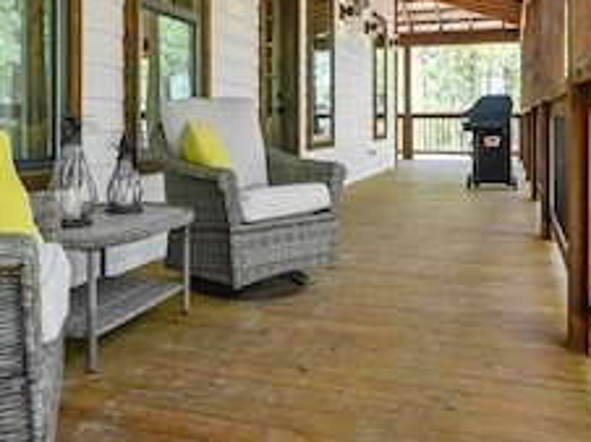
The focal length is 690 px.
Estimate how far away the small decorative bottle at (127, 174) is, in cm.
280.3
